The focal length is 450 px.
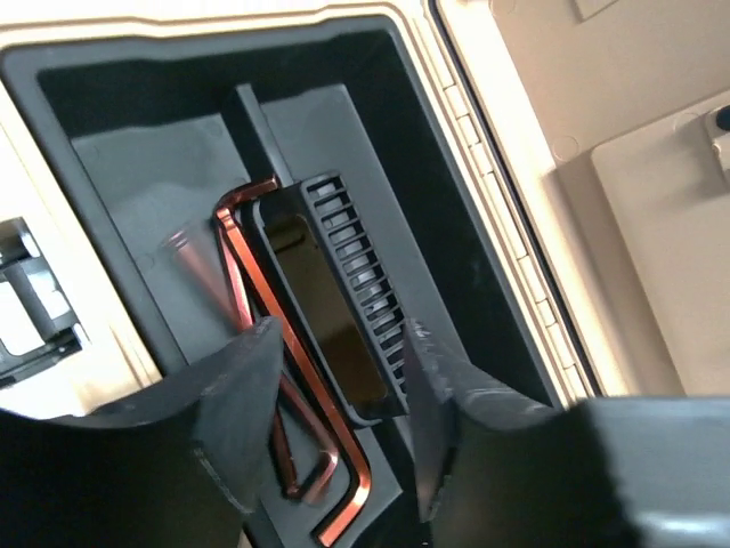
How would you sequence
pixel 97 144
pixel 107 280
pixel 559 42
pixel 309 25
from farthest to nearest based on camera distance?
pixel 559 42
pixel 309 25
pixel 97 144
pixel 107 280

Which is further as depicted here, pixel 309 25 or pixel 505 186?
pixel 505 186

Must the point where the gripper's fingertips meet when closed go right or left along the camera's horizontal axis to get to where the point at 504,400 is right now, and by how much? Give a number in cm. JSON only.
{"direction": "right", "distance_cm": 3.2}

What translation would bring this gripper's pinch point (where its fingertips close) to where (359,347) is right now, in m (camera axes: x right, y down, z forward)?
(0.007, 0.017, 0.071)

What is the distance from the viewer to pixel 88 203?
0.522 ft

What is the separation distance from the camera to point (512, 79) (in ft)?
0.92

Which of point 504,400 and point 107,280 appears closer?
point 504,400

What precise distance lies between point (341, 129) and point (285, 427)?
0.602 feet

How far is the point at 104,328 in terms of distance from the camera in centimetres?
15.5

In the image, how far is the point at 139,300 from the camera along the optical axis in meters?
0.16

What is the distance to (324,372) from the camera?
0.795 ft

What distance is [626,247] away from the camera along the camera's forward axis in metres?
0.26

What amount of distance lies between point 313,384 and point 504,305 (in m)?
0.13

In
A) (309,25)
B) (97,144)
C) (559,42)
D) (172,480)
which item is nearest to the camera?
(172,480)

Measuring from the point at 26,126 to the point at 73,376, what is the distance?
8.7 cm

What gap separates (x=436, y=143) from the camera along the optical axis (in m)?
0.27

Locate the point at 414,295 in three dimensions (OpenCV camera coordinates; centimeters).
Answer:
(3.9, 1.1, 29.7)

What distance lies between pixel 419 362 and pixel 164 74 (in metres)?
0.17

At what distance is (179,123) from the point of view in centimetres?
23.0

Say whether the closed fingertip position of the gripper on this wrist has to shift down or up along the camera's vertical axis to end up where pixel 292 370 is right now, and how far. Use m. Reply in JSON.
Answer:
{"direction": "down", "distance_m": 0.032}

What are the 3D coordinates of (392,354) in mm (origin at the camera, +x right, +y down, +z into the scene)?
(18, 37, 219)

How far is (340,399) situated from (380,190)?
5.37 inches

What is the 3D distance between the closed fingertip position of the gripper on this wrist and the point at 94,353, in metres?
0.09

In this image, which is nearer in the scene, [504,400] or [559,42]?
[504,400]

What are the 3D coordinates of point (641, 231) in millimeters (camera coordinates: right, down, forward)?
(163, -27, 254)

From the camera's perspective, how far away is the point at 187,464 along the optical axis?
0.07 metres

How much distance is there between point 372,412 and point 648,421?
0.21 metres
